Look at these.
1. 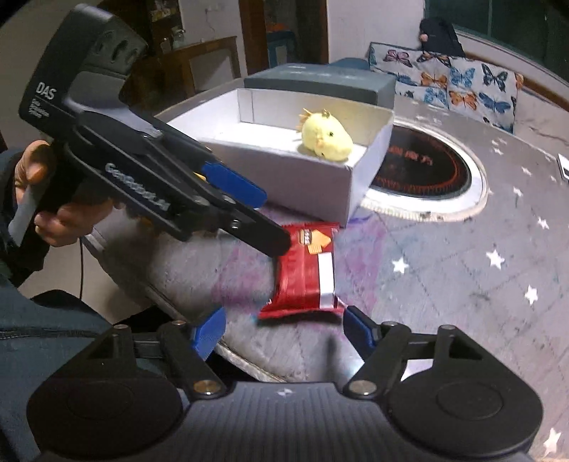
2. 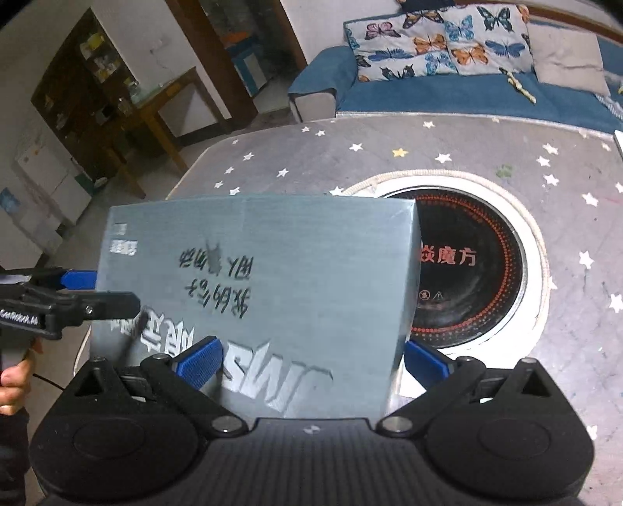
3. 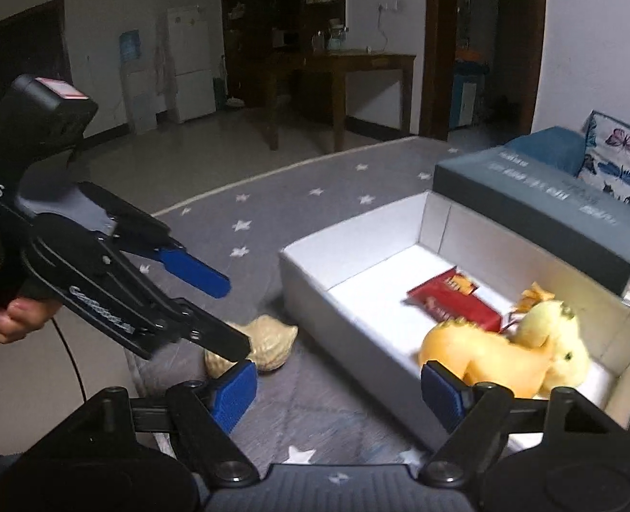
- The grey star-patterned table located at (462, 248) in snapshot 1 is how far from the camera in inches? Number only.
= 8.8
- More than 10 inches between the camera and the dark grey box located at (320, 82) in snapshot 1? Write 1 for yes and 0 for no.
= 1
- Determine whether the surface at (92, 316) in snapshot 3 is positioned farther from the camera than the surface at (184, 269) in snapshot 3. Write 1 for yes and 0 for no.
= 0
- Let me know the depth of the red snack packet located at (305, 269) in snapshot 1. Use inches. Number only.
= 7.6
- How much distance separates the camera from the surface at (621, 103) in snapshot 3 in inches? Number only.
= 49.1
